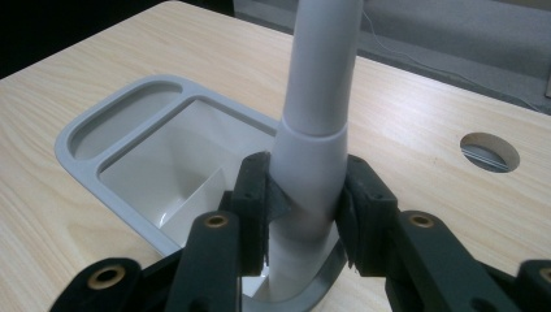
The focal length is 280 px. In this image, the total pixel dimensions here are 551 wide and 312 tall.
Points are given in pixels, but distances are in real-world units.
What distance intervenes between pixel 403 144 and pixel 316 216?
21.9cm

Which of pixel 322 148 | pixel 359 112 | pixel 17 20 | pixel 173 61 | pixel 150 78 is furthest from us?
pixel 17 20

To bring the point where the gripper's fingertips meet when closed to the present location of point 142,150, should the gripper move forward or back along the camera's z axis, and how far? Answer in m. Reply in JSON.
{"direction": "forward", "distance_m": 0.038}

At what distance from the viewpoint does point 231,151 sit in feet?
0.609

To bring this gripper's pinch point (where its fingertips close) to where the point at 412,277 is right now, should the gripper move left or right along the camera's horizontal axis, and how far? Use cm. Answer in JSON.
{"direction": "right", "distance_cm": 2.0}

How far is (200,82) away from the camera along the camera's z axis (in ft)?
1.162

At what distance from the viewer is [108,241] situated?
8.87 inches

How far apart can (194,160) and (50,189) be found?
15.8 cm

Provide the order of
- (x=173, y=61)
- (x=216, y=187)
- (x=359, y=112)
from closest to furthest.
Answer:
1. (x=216, y=187)
2. (x=359, y=112)
3. (x=173, y=61)

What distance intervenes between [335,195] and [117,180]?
0.112 m

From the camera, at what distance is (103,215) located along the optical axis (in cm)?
24.0

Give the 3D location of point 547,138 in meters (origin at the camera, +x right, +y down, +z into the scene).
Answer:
(0.264, -0.017, 0.272)

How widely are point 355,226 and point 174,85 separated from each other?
0.136 metres

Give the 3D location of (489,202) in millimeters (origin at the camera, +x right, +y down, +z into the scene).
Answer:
(177, 38, 232)

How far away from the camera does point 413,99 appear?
0.315 metres

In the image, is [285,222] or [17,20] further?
[17,20]

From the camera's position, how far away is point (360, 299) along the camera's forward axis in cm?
19.0

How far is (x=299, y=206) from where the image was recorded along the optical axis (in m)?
0.086

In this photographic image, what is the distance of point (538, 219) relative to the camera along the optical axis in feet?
0.726

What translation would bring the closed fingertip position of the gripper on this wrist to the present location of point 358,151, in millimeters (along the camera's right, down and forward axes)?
(71, -11, 159)

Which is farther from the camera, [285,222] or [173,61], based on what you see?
[173,61]

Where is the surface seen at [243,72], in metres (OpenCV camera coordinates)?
(-0.040, -0.108, 0.364)

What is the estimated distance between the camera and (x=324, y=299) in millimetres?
190

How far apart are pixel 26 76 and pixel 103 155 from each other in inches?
14.58

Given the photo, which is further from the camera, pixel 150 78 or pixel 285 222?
pixel 150 78

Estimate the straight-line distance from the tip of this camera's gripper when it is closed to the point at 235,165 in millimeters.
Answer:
91

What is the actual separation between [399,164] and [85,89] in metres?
0.380
